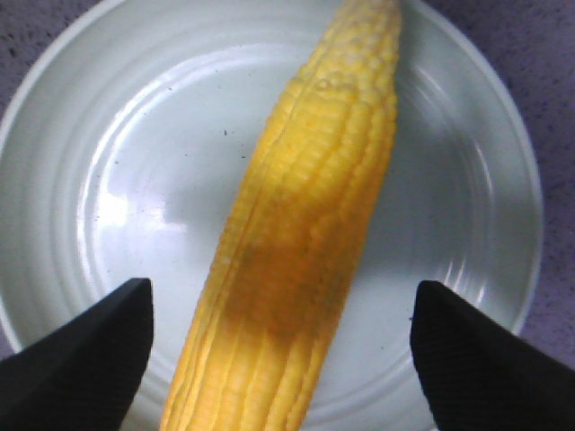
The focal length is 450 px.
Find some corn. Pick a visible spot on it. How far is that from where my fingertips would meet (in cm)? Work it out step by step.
Where the fingertips would meet: at (288, 312), depth ≈ 12.0 cm
Corn: at (266, 319), depth ≈ 13.2 cm
Forward = object depth − fingertip depth = 13.2 − 12.0 = 1.2 cm
Right of the fingertips ≈ -0.6 cm
Down from the fingertips ≈ 0.5 cm
Total distance = √(forward² + right² + down²) = √(1.2² + (-0.6)² + 0.5²) = 1.4 cm
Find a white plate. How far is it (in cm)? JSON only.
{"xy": [132, 126], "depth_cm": 17.3}
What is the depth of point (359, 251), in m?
0.142
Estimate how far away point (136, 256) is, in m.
0.187
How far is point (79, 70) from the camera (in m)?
0.156
